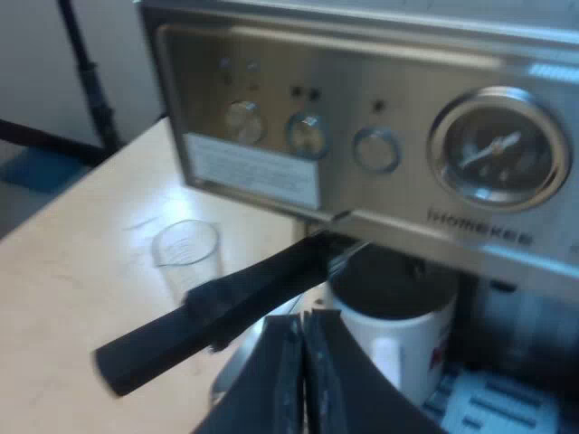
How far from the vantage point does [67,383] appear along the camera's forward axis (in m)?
0.467

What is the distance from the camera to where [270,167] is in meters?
0.248

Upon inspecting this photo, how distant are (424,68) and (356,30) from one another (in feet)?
0.088

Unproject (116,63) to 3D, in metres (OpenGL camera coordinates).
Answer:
(-0.578, 0.521, -1.774)

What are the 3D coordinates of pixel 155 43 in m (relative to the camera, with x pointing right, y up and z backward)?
(-0.061, 0.079, -0.238)

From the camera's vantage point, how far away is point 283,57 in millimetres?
210

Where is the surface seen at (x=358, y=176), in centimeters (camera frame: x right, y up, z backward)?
(2.5, 2.1, -22.6)

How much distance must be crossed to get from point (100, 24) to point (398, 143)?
5.626 ft

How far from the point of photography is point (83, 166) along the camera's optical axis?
2.007 m

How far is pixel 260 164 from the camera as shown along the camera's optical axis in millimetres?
250

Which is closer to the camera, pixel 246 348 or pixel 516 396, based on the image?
pixel 516 396

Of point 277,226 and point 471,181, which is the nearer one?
point 471,181

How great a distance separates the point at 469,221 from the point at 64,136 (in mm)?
2076

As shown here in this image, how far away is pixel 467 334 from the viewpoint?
402 millimetres

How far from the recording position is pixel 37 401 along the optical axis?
45.5 centimetres

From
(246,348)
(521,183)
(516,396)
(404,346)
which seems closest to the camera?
(521,183)

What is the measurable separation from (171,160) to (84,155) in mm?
1456

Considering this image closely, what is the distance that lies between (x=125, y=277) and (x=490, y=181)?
0.438 m

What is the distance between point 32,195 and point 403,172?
76.35 inches

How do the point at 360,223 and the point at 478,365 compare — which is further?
the point at 478,365

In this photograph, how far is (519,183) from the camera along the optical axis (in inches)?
7.66

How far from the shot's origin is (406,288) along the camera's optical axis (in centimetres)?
32.0

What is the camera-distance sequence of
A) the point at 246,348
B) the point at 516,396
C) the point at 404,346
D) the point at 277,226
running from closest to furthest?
the point at 404,346
the point at 516,396
the point at 246,348
the point at 277,226
